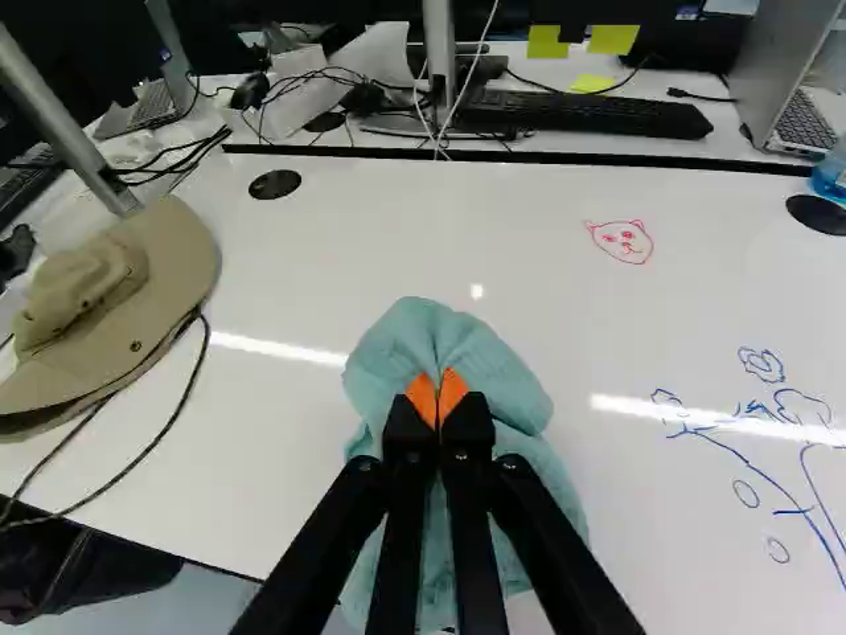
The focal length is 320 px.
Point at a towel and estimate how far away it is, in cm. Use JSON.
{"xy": [421, 336], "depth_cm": 20.4}
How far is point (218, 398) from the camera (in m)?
0.31
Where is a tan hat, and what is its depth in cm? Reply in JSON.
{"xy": [110, 304], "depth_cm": 34.8}
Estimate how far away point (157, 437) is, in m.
0.29
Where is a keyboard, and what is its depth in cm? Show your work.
Position in the image: (495, 111)
Endpoints: (460, 108), (710, 123)
Size in the image = √((710 - 460)² + (123 - 108)²) = 250 px
True size ≈ 43.0 cm
Depth = focal length × true size / size in the image = 320 × 43.0 / 250 = 55.0 cm
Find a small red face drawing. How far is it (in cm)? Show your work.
Position in the image: (624, 238)
Endpoints: (596, 243), (652, 241)
Size in the image = √((652 - 596)² + (243 - 241)²) = 56 px
True size ≈ 7.3 cm
Depth = focal length × true size / size in the image = 320 × 7.3 / 56 = 41.7 cm
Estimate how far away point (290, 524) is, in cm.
24.7
